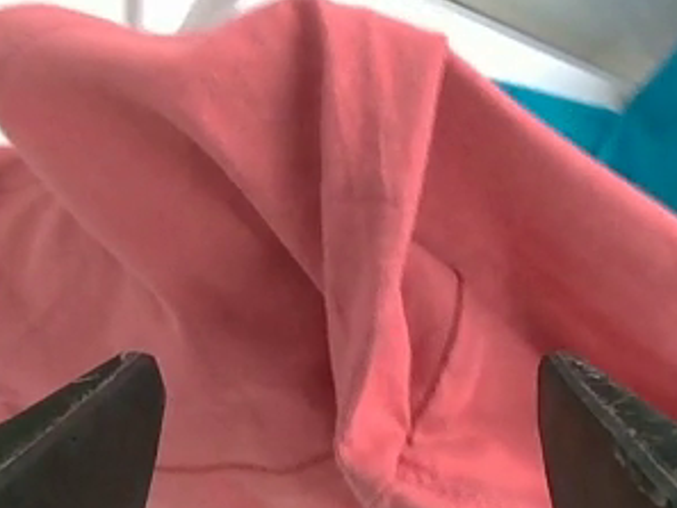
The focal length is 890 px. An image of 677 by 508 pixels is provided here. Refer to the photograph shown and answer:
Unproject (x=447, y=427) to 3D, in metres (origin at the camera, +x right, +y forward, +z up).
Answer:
(0.024, 0.191, -0.037)

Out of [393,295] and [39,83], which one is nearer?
[393,295]

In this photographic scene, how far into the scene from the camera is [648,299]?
0.603ft

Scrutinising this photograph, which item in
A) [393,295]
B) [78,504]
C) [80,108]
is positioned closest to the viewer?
[78,504]

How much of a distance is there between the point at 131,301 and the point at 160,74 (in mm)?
64

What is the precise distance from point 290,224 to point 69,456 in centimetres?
8.3

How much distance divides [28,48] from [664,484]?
0.548 ft

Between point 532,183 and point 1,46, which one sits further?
point 1,46

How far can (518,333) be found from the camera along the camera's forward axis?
0.647ft

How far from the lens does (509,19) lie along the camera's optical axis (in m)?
0.90

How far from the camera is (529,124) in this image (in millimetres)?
183

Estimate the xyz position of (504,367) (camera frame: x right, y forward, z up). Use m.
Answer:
(0.037, 0.197, -0.025)

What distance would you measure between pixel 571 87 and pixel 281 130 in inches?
29.05

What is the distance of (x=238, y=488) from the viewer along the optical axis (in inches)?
8.49

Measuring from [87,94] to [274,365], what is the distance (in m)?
0.07

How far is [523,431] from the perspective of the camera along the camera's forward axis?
197 mm

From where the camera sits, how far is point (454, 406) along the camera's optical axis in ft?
0.63

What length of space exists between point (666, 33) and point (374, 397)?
2.805 feet

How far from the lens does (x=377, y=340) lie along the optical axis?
17.2 centimetres

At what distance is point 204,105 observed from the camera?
17.8 cm

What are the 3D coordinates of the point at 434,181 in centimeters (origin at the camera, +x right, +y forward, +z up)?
(2.1, 19.0, 1.5)

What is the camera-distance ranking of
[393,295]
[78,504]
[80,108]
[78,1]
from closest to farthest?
[78,504] < [393,295] < [80,108] < [78,1]
